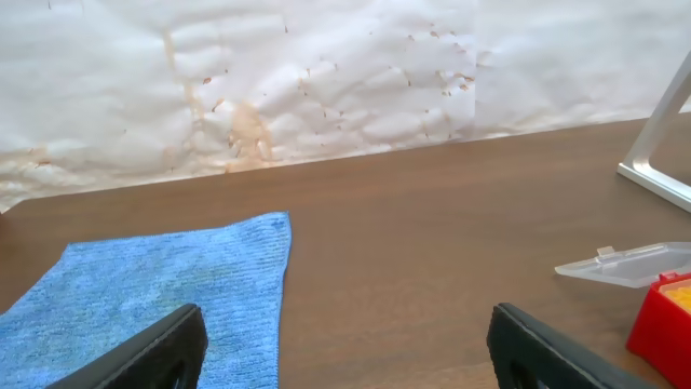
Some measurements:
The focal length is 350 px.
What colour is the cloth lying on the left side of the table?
Light blue
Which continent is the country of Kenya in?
Kenya is in Africa.
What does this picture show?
It shows a gripper's view of a brown tabletop with a cloth, an open-lidded container and part of a metal-looking frame, in front of a stained white sheet.
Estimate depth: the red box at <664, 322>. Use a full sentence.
In this image, the depth of the red box at <664, 322> is roughly 0.222 meters.
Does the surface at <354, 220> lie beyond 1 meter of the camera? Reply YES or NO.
NO
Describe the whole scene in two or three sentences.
A brown wooden surface holds a folded or spread cloth on the left and a container with an open clear lid at the right edge. Part of a silvery frame stands at the upper right, and a wrinkled, stained white sheet covers the area behind. Two dark gripper fingers reach in from the bottom.
